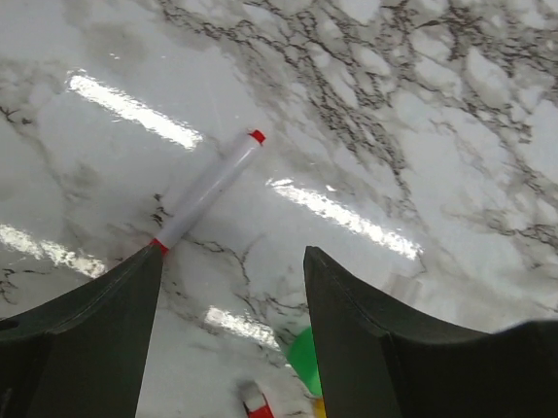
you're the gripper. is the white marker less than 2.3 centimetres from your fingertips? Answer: no
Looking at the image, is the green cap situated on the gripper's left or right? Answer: right
